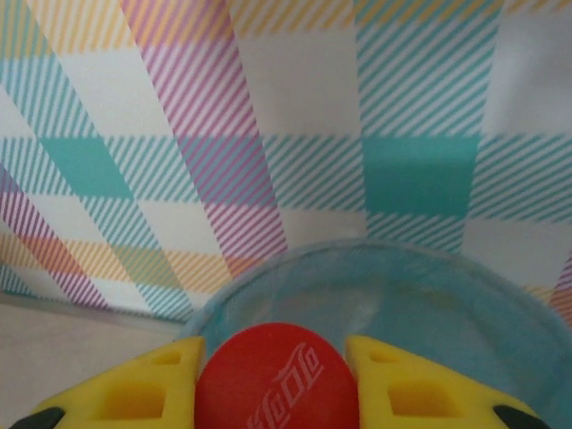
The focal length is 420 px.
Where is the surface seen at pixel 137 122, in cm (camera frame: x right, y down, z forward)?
(-14.2, -8.7, 38.6)

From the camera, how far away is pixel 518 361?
0.923ft

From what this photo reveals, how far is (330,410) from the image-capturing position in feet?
0.24

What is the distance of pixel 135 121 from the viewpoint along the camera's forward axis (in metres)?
0.39

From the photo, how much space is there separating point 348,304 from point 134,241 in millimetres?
313

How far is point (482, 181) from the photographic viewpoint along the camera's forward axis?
1.119ft

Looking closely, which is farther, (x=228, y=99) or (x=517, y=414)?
(x=228, y=99)

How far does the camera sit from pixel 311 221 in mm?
424

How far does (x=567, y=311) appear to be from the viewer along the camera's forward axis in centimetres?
42.5

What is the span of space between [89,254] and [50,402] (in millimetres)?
583

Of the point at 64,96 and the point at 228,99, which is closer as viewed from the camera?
the point at 228,99

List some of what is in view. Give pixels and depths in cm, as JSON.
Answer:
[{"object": "red cap", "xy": [276, 394], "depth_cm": 7.2}]

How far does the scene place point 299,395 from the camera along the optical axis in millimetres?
72

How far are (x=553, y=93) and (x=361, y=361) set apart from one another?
0.28 m

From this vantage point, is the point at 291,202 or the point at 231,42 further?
the point at 291,202

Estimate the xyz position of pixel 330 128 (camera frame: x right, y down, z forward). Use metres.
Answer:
(0.036, -0.071, 0.339)

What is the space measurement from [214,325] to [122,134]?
21.8 cm

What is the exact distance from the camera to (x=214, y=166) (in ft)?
1.32
